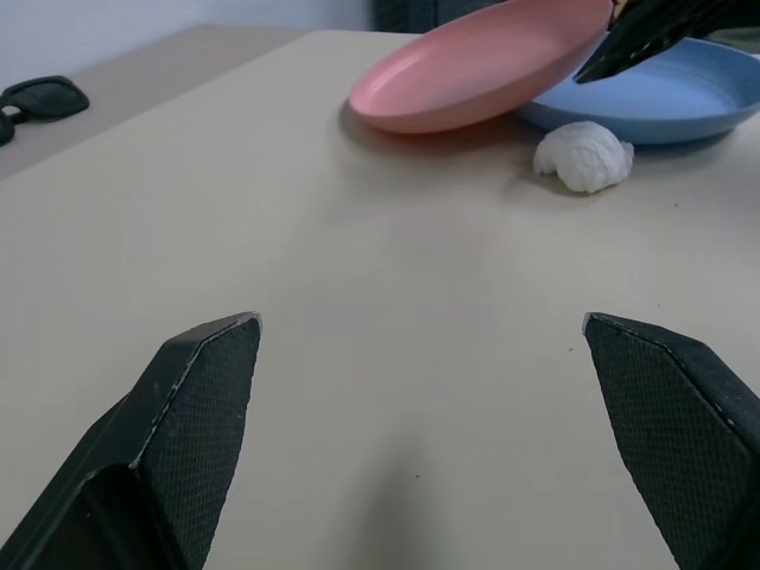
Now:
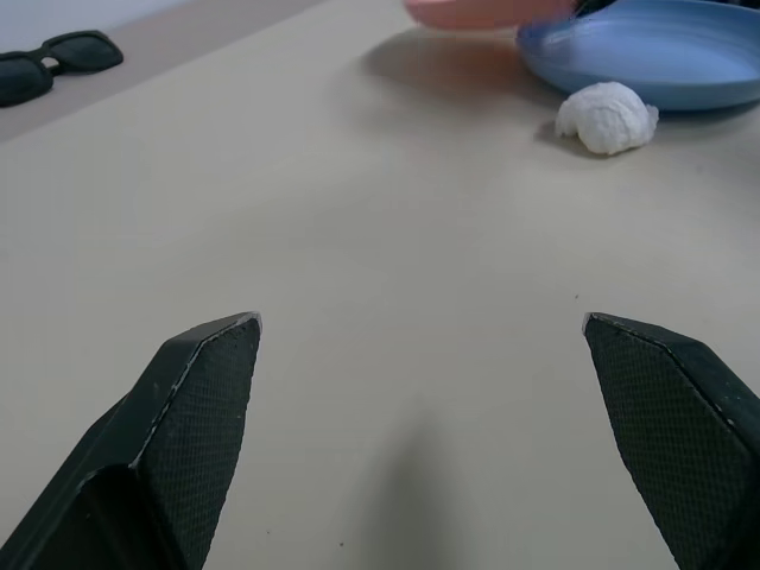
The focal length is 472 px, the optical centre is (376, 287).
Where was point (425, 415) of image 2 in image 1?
[427, 495]
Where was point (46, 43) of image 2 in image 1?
[7, 91]
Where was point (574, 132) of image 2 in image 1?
[552, 170]
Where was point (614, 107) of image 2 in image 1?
[592, 147]
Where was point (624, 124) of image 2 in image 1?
[602, 163]
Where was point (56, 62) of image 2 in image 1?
[18, 110]
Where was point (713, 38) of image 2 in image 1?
[676, 71]
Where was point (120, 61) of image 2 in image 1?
[86, 106]
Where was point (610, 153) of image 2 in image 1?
[590, 192]
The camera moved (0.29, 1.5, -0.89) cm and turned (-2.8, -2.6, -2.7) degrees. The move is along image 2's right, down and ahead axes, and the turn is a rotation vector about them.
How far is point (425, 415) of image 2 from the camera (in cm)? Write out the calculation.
In image 1: (427, 495)
Lens distortion: small
With the camera's turn undone = (427, 495) rotated by (2.8, 2.6, 2.7) degrees = (438, 472)
Disparity in y = 472 - 415 = 57 px
Pixels from centre = 472 - 287 = 185 px
Depth = (focal length * move down - pixels from centre * move ahead) / disparity = (472 * 1.5 - 185 * (-0.89)) / 57 = (708 - (-164.65)) / 57 = 872.65 / 57 = 15.3 cm
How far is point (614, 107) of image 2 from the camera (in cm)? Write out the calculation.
In image 1: (592, 147)
Lens distortion: small
With the camera's turn undone = (592, 147) rotated by (2.8, 2.6, 2.7) degrees = (629, 129)
Disparity in y = 129 - 107 = 22 px
Pixels from centre = 129 - 287 = -158 px
Depth = (focal length * move down - pixels from centre * move ahead) / disparity = (472 * 1.5 - (-158) * (-0.89)) / 22 = (708 - 140.62) / 22 = 567.38 / 22 = 25.8 cm
